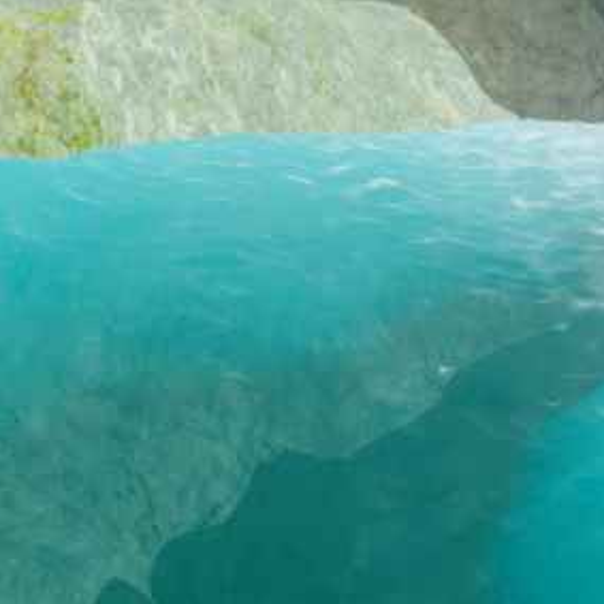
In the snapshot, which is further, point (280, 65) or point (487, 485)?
point (280, 65)

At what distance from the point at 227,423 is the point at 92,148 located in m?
8.42

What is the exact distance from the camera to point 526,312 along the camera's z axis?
25.9 metres

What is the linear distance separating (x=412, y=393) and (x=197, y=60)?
40.2ft

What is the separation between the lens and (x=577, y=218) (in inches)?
1225

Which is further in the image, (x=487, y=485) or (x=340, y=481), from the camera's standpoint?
(x=340, y=481)

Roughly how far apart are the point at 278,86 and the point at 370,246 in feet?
20.9

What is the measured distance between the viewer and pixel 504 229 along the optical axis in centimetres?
2635

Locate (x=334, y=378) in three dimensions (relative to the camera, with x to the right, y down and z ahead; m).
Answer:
(0.76, 2.20, 19.38)

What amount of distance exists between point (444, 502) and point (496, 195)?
1319cm

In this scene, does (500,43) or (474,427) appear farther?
(500,43)

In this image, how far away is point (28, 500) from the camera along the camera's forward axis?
43.0 feet

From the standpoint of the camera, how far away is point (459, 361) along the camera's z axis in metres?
24.1

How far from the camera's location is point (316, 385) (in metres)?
19.0

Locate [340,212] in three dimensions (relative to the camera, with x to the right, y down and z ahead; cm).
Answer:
(101, -272, 2261)

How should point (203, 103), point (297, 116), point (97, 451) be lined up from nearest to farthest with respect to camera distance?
point (97, 451) < point (203, 103) < point (297, 116)

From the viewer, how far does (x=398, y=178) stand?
976 inches

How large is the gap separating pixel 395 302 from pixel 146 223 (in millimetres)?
8168

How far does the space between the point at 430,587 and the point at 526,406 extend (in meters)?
10.2

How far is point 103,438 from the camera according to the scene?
609 inches

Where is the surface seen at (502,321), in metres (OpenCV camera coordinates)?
(6.63, 0.82, 25.44)

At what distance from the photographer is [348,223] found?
2240cm

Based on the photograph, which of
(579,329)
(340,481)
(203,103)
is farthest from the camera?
(579,329)
